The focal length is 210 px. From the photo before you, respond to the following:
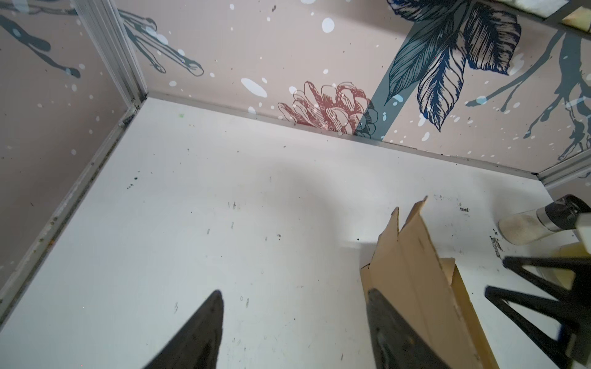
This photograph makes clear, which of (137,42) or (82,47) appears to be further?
(137,42)

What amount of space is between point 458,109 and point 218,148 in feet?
1.900

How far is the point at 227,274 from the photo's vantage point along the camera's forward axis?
329 mm

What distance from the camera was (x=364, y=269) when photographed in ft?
1.160

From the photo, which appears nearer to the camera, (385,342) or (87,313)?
(385,342)

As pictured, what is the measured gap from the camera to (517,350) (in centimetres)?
36.8

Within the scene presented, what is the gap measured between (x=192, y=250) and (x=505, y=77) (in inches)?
27.65

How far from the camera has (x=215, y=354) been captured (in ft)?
0.280

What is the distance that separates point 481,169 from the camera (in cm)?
59.8

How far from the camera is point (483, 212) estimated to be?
51.7cm

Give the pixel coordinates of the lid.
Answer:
(416, 271)

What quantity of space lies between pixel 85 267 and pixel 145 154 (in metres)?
0.194

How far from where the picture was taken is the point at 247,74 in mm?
466

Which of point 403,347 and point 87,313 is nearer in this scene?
point 403,347

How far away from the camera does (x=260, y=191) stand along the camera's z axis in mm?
414

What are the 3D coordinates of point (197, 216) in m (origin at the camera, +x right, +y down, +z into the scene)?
(-0.170, 0.059, 0.364)

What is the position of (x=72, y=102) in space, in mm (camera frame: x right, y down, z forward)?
(-387, -127, 362)

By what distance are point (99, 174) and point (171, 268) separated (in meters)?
0.208
